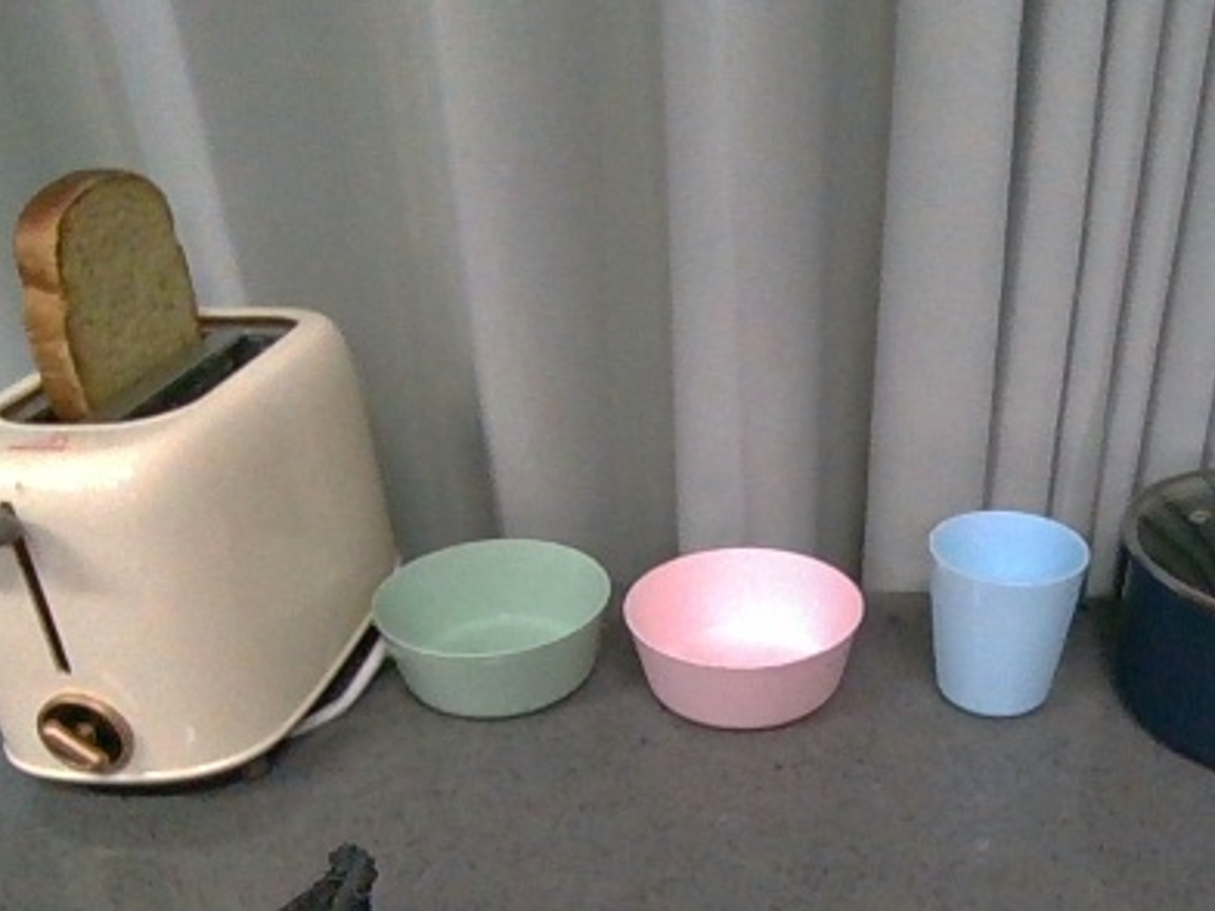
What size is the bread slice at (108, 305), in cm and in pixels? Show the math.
Physical span ≈ 8.9 cm
Edges: (76, 175), (129, 389)
Span in the image = √((129 - 76)² + (389 - 175)²) = 220 px
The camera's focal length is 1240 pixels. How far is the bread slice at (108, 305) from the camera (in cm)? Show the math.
Distance = focal length × physical span / span in the image = 1240 × 8.9 / 220 = 50.2 cm
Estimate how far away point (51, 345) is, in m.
0.498
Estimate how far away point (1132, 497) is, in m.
0.683
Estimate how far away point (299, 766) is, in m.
0.571
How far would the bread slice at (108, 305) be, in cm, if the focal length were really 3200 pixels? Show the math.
Distance = focal length × physical span / span in the image = 3200 × 8.9 / 220 = 129.5 cm
